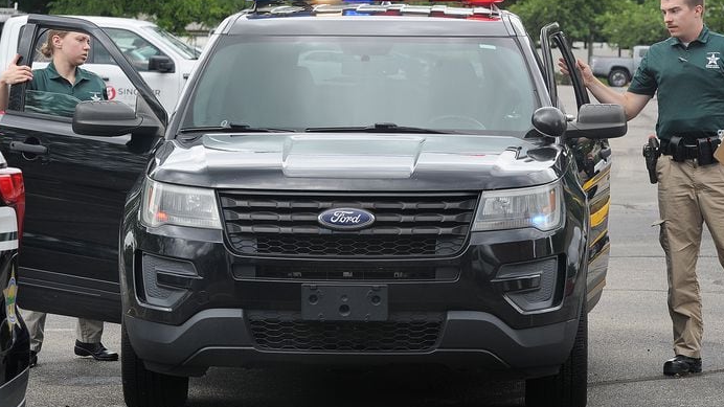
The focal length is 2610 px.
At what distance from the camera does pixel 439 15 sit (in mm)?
12167

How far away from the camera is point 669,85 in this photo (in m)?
12.6

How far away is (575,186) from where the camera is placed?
417 inches

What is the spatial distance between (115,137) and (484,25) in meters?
1.77

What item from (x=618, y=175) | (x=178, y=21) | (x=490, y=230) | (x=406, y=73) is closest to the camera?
(x=490, y=230)

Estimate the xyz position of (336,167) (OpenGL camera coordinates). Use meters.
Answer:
(-0.10, 0.13, -9.83)

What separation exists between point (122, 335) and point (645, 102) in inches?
145

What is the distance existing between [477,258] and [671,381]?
2.81 metres

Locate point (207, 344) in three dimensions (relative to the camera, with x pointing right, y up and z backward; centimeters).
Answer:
(-58, -53, -979)

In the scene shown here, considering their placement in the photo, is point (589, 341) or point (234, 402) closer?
point (234, 402)

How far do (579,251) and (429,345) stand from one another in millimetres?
796

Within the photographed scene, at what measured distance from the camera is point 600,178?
1303 cm

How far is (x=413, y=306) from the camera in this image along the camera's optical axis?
9.65m

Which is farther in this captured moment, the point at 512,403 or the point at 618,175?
the point at 618,175

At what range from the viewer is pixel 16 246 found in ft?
27.0

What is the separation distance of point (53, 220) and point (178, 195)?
7.52 ft

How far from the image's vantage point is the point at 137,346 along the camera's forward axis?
10.1 metres

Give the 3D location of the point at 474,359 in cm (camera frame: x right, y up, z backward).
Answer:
(42, -58, -977)

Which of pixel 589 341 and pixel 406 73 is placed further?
pixel 589 341

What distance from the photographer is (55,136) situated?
12.1 metres

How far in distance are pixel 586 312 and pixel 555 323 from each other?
817 millimetres

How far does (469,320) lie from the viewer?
9.67 metres

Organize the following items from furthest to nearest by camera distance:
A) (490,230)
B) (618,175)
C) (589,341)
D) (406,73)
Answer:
1. (618,175)
2. (589,341)
3. (406,73)
4. (490,230)
